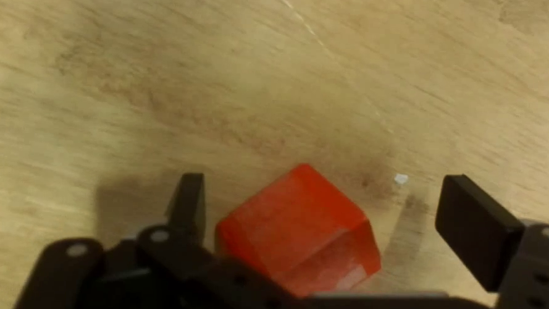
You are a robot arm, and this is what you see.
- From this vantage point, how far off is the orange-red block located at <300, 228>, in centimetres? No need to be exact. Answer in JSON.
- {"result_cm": 14}
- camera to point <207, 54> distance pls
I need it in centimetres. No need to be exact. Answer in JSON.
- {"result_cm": 15}
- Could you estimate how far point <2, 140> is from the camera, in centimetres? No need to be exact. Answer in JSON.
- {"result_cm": 14}
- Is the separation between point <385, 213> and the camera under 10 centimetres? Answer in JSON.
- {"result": false}
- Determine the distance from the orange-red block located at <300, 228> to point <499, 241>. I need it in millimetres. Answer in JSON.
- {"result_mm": 56}
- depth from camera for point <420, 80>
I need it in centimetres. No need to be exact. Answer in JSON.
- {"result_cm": 17}
